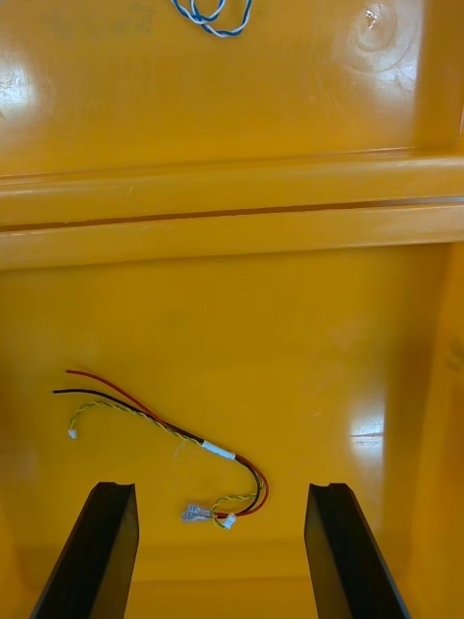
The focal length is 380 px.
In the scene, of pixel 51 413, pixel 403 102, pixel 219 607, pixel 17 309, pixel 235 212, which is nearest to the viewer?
pixel 235 212

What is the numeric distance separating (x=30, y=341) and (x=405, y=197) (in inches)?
8.55

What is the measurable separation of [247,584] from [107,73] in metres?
0.361

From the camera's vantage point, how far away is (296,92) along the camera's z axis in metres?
0.188

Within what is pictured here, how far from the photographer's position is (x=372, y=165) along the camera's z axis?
0.462 feet

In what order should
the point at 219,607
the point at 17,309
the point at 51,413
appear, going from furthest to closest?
the point at 219,607, the point at 51,413, the point at 17,309

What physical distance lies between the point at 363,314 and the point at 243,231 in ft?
0.376

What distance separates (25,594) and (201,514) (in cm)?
16.0

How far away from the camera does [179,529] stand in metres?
0.283

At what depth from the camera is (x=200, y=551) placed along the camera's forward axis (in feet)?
0.955

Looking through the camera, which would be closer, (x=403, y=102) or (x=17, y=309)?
(x=403, y=102)

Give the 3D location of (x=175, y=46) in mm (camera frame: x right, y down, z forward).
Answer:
(-23, -126, 181)

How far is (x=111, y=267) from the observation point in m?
0.218

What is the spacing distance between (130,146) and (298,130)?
0.284ft

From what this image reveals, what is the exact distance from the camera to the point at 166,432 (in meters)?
0.255

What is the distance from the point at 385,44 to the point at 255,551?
0.337 m

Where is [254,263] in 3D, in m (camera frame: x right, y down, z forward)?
(0.018, -0.026, 0.217)

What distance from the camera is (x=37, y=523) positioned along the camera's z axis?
283 millimetres

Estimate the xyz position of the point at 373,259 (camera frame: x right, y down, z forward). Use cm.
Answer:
(8.5, -2.8, 21.6)

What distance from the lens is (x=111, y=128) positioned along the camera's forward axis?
0.194 metres

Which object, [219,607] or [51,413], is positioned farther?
[219,607]

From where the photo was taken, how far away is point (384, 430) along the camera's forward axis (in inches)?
10.01

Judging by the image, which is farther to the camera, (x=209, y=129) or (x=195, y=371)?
(x=195, y=371)
